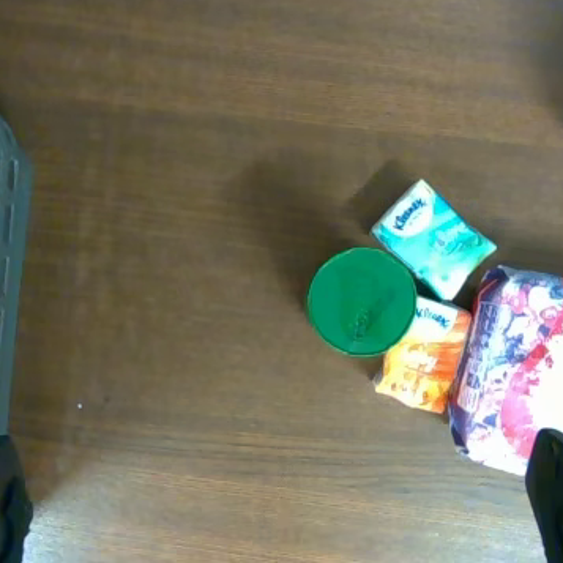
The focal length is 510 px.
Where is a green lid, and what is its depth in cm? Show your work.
Location: (363, 295)
Opposite edges: (325, 339), (400, 264)
Apparent size = √((400 - 325)² + (339 - 264)²) = 106 px
Actual size ≈ 6.4 cm
Distance = focal length × actual size / apparent size = 510 × 6.4 / 106 = 30.8 cm
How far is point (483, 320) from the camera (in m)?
0.347
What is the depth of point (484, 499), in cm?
38.8
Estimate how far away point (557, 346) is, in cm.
32.6
